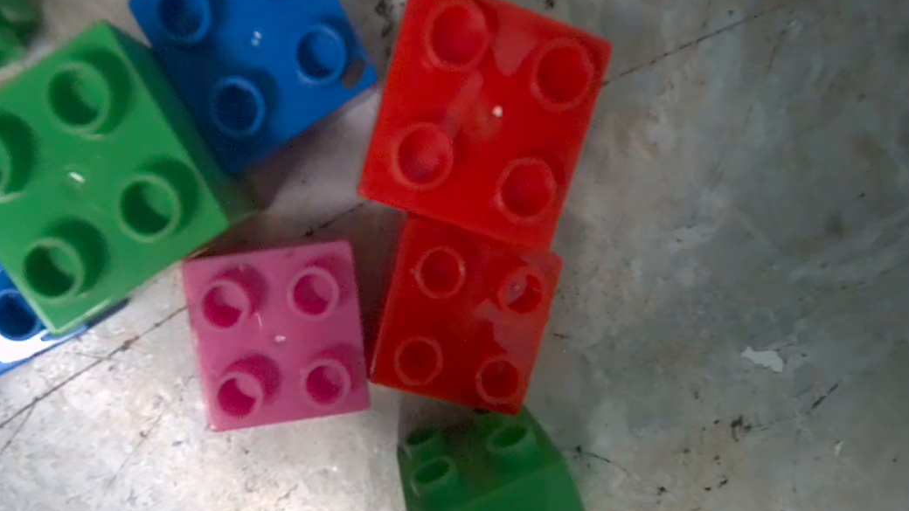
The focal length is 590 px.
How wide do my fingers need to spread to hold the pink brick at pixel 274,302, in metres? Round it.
Approx. 0.03 metres
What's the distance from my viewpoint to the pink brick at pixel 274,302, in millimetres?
Approx. 110 millimetres
